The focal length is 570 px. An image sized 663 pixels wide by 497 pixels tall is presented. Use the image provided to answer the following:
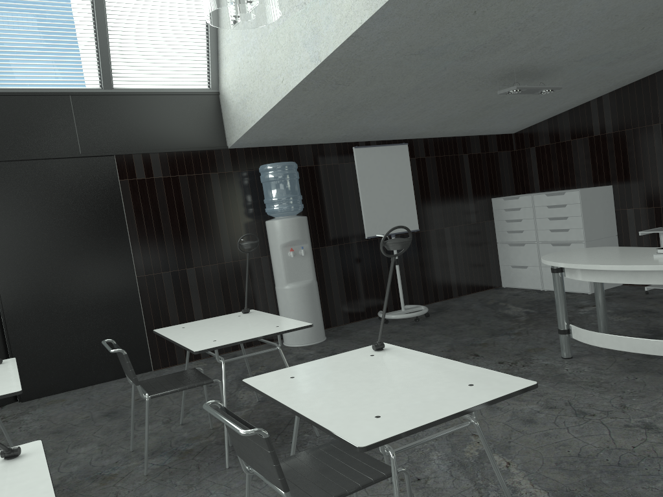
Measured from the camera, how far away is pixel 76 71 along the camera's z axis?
4956 mm

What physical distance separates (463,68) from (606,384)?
2638 mm

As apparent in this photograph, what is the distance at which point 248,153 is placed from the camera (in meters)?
5.74

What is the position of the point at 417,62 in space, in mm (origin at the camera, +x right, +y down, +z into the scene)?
(647, -1404, 4330)

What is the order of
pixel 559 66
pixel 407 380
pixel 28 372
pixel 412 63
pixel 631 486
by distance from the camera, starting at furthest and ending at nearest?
pixel 559 66, pixel 28 372, pixel 412 63, pixel 631 486, pixel 407 380

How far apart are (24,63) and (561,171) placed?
5.92 m

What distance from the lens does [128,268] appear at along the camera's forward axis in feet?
16.9

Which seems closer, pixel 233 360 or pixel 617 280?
pixel 233 360

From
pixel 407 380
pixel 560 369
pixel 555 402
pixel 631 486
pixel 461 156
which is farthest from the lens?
pixel 461 156

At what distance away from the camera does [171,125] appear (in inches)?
211

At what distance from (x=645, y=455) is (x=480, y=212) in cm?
491

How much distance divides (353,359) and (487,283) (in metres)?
5.34

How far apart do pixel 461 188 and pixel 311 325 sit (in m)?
4.44

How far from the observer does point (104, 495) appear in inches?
115

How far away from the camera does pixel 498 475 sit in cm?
192

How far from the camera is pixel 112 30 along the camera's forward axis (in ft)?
16.3

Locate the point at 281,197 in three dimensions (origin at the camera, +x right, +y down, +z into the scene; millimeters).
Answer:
(-469, -481, 5436)

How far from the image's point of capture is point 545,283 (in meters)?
6.88

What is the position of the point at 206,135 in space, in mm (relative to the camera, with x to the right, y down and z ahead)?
(-1205, -1087, 5524)

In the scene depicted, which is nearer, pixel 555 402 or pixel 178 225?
pixel 555 402

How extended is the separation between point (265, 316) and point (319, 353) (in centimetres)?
163

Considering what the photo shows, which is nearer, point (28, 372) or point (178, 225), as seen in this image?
point (28, 372)

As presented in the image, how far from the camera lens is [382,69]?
4.34 m
